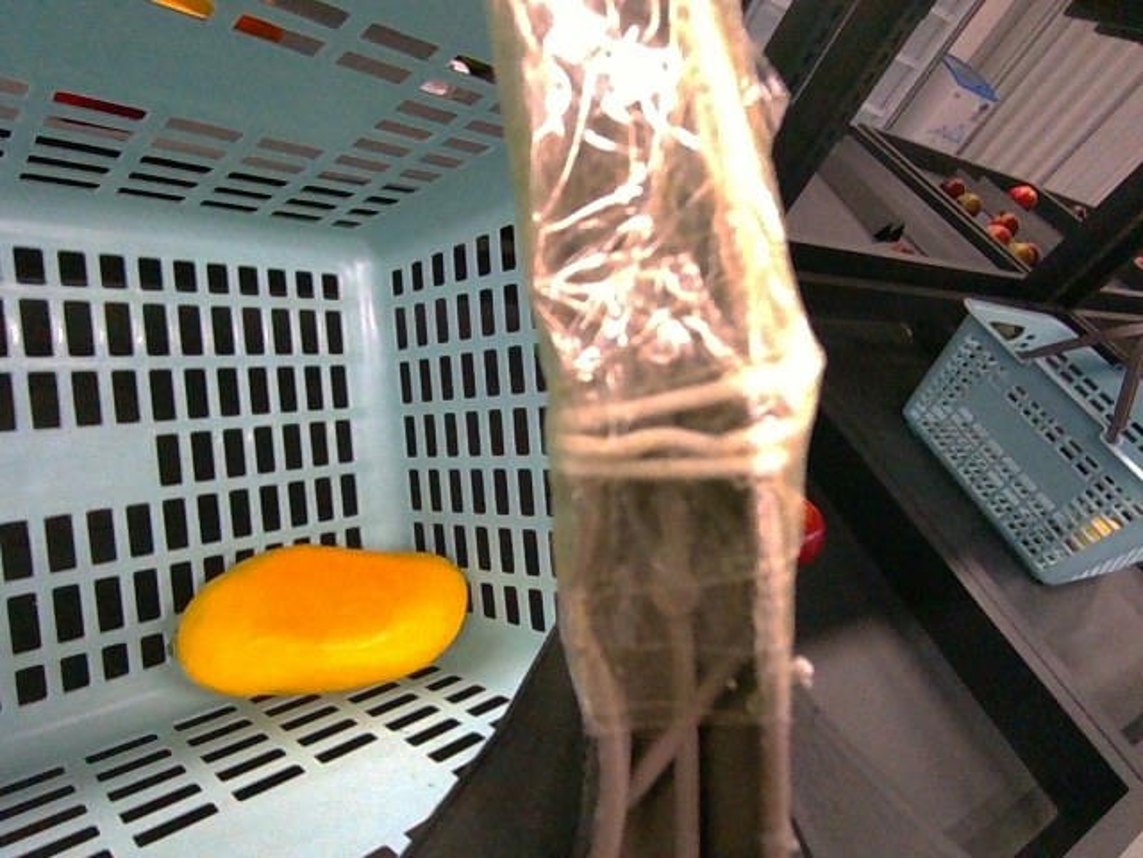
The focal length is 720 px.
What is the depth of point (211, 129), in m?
0.24
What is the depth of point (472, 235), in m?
0.30
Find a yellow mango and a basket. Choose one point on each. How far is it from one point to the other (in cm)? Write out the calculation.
Yellow mango: pixel (304, 617), depth ≈ 28.8 cm
Basket: pixel (268, 338), depth ≈ 32.4 cm
Gap across the image ≈ 12.2 cm
Depth gap = 32.4 - 28.8 = 3.6 cm
Distance = √(gap across the image² + depth gap²) = √(12.2² + 3.6²) = 12.7 cm
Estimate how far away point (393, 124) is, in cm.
25.0
